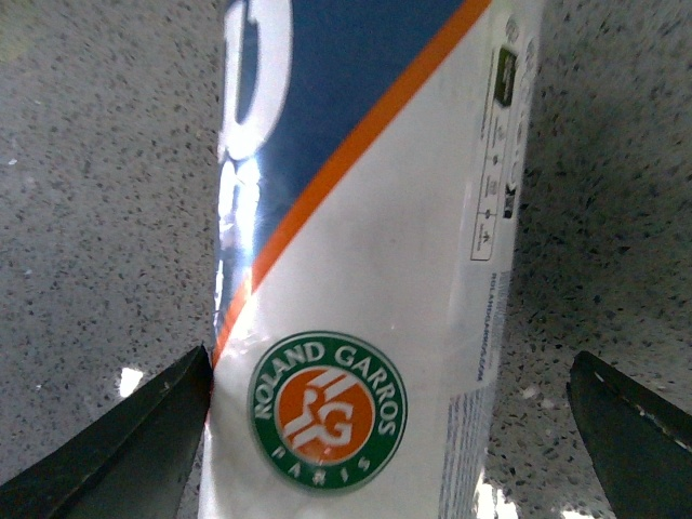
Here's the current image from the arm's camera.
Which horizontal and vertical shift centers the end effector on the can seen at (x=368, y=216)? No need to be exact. 0.00 m to the left and 0.04 m up.
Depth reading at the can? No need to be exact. 0.08 m.
